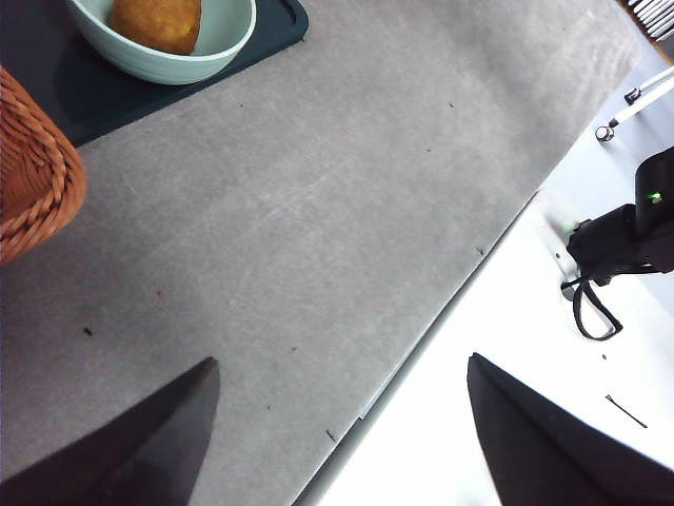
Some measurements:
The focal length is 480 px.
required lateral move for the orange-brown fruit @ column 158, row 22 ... Left.
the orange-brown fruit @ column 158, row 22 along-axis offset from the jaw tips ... 23 cm.
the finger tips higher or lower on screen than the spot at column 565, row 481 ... Higher.
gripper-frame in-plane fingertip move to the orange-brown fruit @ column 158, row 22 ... 12 cm left, then 10 cm up.
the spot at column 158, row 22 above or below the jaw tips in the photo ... Above.
